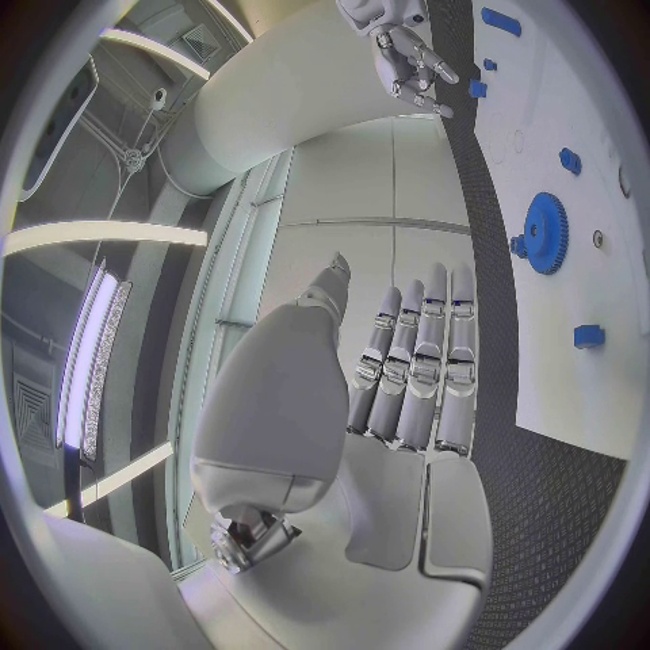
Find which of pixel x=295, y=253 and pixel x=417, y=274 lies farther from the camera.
pixel x=295, y=253
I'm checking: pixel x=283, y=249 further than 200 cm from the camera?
nope
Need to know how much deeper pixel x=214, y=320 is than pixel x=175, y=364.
34.3 cm
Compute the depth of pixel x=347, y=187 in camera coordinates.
104.6 cm
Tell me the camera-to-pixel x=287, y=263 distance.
110.8 cm
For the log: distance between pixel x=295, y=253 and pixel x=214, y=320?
116.1 cm
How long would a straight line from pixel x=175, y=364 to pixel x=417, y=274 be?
196.7 cm
